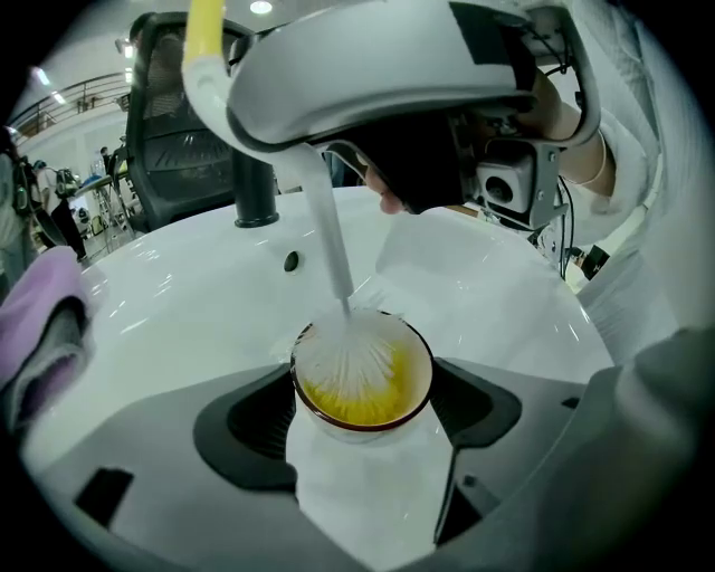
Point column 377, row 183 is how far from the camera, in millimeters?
Close to 85mm.
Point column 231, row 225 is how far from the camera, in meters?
It's 0.14m away.
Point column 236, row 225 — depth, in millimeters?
Its depth is about 142mm.
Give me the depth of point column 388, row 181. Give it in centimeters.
Around 8cm.
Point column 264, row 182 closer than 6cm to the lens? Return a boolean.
false
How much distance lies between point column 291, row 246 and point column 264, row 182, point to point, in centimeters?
Straight line: 7cm.
